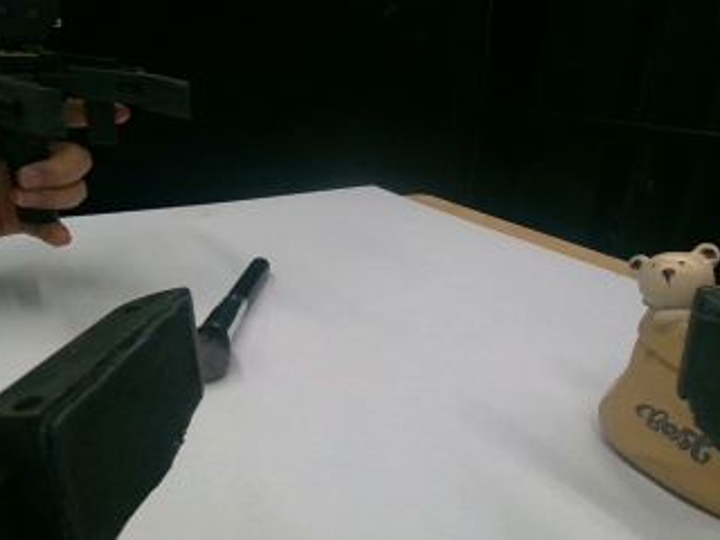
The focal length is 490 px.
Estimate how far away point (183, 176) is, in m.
1.21
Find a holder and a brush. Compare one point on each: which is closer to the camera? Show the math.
Holder: pixel (685, 439), depth ~ 20.3 cm
Brush: pixel (230, 316), depth ~ 31.5 cm
Depths: 20.3 < 31.5
Closer: holder
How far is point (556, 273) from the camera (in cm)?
46.0
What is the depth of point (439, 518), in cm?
19.9
